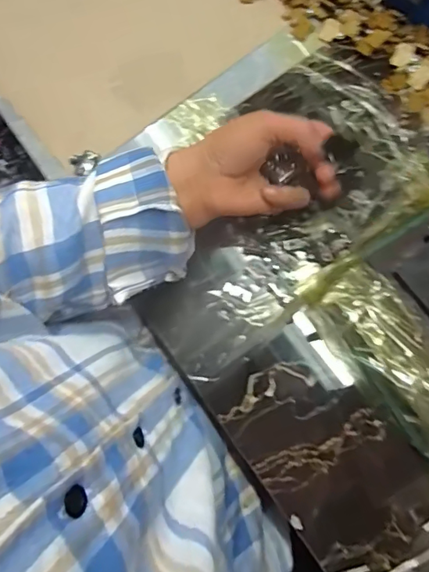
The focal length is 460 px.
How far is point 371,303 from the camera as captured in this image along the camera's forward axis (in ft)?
1.158

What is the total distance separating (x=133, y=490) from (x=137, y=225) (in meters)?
0.150

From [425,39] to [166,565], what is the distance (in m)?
0.448

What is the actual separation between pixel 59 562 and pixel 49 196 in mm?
212

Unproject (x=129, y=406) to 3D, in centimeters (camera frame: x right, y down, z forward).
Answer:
(-4.6, 6.3, 29.8)

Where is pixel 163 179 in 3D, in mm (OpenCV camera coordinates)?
(-34, -77, 317)

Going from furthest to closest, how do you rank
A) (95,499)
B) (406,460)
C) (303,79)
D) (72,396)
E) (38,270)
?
1. (303,79)
2. (406,460)
3. (38,270)
4. (72,396)
5. (95,499)

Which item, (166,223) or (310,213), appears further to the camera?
(310,213)

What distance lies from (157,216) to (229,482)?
23.9 centimetres

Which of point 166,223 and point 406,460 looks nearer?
point 166,223

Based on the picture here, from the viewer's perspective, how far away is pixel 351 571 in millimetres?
372

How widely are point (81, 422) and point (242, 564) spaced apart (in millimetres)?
230

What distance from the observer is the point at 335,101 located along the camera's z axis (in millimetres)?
413

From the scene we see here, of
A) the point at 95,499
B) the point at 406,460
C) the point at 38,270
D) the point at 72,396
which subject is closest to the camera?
the point at 95,499

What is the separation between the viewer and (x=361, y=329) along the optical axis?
34.9 cm

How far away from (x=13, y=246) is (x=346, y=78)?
0.330 m

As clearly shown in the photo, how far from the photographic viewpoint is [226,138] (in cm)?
31.1

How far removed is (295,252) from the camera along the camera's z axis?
1.290 feet

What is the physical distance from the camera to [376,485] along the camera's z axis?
375 millimetres

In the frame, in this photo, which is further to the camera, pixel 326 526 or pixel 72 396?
pixel 326 526

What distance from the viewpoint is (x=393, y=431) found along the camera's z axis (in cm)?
37.9

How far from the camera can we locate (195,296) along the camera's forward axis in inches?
15.74

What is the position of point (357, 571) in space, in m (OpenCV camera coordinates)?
(0.103, 0.188, 0.372)
